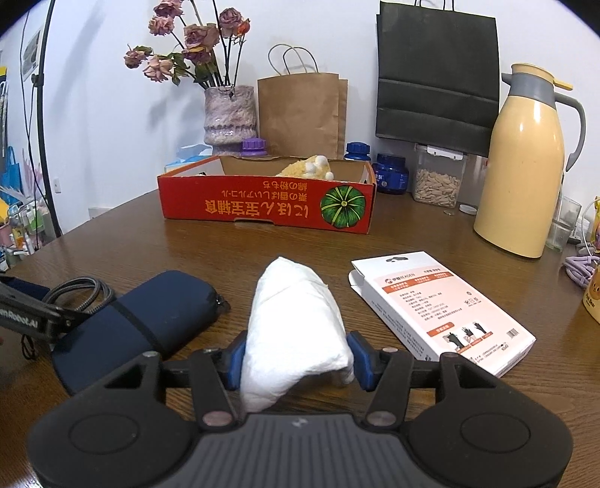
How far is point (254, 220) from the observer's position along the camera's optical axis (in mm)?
394

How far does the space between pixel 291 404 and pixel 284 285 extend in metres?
0.07

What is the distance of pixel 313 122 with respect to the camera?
549mm

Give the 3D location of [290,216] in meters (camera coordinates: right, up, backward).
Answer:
(-0.014, 0.074, -0.372)

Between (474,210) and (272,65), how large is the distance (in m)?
0.60

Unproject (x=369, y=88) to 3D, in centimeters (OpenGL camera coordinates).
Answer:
(16.0, 42.6, -53.7)

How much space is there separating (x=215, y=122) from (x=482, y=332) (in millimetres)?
642

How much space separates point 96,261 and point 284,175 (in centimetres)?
28.3

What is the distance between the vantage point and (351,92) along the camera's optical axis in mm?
554

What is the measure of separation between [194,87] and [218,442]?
88.6cm

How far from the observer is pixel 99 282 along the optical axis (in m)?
0.23

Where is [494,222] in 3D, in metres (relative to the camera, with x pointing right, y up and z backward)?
(0.299, 0.075, -0.352)

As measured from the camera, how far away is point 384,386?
0.07 metres

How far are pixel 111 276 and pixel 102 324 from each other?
0.424ft

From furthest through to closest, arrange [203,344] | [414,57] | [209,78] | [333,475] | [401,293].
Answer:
[209,78], [414,57], [401,293], [203,344], [333,475]

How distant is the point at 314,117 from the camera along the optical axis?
1.783 ft

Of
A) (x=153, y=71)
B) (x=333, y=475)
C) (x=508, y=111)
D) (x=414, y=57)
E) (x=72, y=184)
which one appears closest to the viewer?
(x=333, y=475)

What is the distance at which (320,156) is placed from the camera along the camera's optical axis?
0.41 meters

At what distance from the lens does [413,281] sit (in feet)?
0.73

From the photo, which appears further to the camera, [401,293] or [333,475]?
[401,293]

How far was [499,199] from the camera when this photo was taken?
0.33 meters

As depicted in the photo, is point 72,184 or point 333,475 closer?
point 333,475

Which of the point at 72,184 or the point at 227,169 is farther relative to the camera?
the point at 72,184
